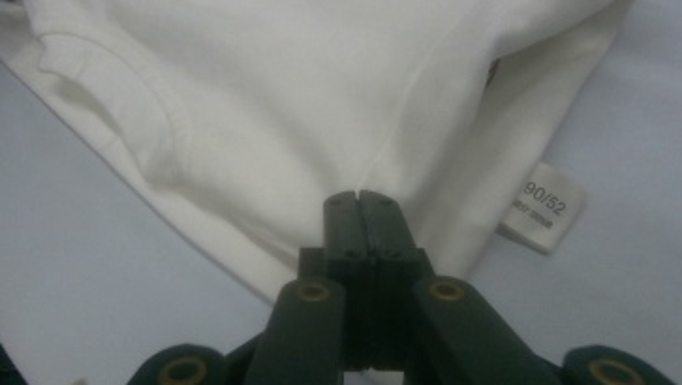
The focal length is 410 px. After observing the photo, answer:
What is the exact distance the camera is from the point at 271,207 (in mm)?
123

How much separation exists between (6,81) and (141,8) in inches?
4.00

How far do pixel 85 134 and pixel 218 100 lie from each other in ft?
0.22

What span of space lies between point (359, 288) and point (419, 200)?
42mm

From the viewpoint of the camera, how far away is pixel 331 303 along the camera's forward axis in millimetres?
68

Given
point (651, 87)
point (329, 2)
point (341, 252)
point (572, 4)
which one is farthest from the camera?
point (329, 2)

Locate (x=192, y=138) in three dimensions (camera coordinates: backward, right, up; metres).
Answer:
(-0.146, -0.054, 0.020)

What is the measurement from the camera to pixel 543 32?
12.1 cm

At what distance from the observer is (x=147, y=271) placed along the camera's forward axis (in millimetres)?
147

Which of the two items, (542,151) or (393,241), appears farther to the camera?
(542,151)

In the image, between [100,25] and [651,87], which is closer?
[651,87]

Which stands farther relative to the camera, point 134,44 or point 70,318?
point 134,44

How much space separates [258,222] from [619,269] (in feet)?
0.35

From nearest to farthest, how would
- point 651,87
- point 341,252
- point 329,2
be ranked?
point 341,252 → point 651,87 → point 329,2

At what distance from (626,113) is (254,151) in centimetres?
12.3

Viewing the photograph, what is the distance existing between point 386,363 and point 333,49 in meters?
0.12

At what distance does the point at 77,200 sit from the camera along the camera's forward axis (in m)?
0.17

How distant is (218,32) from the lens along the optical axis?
163 mm

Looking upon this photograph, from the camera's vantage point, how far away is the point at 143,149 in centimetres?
14.9

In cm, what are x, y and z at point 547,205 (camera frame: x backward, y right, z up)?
(-12.9, 6.3, -0.4)

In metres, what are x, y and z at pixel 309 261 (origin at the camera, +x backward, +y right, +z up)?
(-0.085, -0.007, -0.015)

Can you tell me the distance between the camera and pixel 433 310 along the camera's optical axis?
66 mm

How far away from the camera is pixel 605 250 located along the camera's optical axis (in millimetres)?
122
